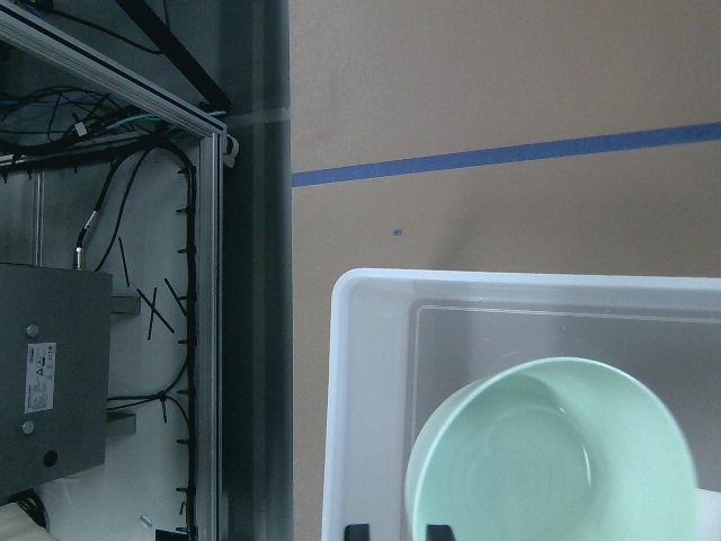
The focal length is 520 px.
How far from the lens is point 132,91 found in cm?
105.0

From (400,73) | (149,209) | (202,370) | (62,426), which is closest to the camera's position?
(400,73)

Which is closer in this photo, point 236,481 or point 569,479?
point 569,479

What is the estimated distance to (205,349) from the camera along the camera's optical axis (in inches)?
49.13

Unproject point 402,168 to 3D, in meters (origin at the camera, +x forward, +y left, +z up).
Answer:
(0.351, -0.028, 0.070)

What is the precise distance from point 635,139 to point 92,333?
1.191 metres

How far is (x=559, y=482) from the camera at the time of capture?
272 millimetres

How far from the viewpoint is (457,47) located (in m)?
0.342

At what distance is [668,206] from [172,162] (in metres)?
1.242

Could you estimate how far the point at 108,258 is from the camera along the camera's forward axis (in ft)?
4.535

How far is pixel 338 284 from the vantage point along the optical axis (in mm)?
251

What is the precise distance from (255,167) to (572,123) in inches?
44.99

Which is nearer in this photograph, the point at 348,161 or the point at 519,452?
the point at 519,452

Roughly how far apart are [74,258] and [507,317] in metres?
1.393

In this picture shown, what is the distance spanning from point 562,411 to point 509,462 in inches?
1.55

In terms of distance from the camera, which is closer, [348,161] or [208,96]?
[348,161]

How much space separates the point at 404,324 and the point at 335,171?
0.386ft

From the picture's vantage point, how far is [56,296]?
43.22 inches

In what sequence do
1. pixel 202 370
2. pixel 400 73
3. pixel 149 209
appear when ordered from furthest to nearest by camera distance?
1. pixel 149 209
2. pixel 202 370
3. pixel 400 73

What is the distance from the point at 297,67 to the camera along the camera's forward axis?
0.382 meters

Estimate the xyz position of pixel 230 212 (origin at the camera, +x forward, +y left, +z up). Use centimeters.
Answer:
(137.8, 34.3, 15.9)

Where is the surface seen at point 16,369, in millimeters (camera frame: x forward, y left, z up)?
(1003, 663, -186)

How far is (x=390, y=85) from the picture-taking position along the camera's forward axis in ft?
1.172
